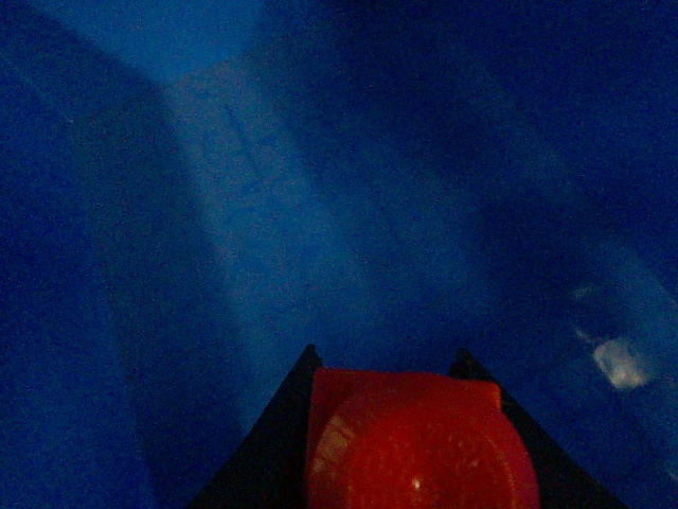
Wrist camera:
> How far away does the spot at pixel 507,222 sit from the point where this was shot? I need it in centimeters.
Close to 27.6 centimeters.
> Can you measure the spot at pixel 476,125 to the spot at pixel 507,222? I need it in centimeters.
Straight line: 8.0 centimeters.
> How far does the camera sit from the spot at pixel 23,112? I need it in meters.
Maybe 0.273 meters.
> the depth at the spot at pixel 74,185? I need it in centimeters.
The camera is 29.8 centimeters from the spot at pixel 74,185.
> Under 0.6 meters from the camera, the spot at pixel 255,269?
yep
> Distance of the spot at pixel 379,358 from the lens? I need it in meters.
0.247 meters, roughly.
